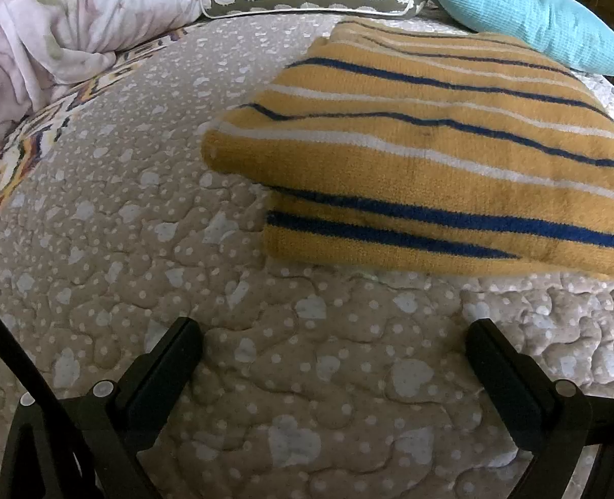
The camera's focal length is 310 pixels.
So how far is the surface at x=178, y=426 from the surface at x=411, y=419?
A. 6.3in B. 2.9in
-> B
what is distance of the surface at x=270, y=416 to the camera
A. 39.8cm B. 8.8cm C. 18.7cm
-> B
